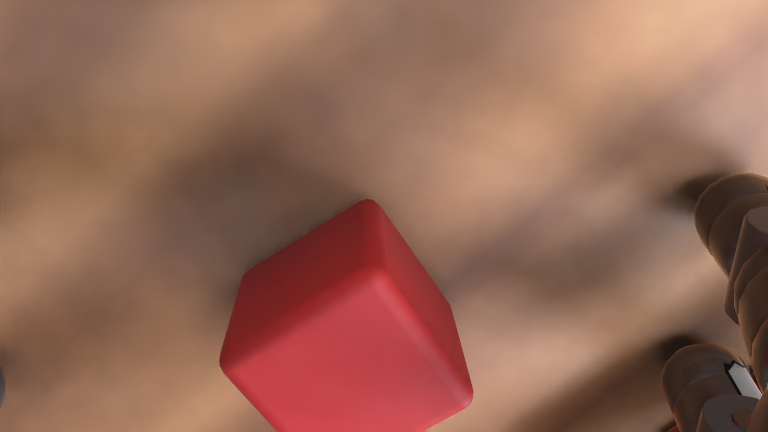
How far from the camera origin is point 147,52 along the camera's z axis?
122 millimetres

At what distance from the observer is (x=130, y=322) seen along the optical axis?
0.468 feet

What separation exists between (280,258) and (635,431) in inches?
3.65

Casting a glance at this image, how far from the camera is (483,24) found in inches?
4.83

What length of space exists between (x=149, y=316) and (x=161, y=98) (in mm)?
46

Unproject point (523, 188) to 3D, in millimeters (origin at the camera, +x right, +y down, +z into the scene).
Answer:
(27, -5, 135)

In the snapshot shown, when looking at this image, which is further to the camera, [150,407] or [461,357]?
[150,407]

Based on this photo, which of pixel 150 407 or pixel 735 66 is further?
pixel 150 407

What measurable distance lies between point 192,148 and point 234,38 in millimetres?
22

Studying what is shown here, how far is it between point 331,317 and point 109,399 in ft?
0.231

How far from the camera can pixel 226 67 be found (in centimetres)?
12.3

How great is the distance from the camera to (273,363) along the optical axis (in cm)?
11.0

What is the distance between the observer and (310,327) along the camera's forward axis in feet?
0.355

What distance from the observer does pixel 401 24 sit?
0.400ft

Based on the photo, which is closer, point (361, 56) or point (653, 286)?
point (361, 56)

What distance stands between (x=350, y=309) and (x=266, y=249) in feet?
0.119

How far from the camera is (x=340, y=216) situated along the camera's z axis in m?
0.131

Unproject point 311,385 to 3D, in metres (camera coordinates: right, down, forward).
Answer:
(-0.012, 0.027, 0.112)

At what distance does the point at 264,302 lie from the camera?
11.8 cm

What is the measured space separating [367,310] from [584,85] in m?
0.059

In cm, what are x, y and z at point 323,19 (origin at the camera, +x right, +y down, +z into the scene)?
(-1.0, -3.4, 12.1)
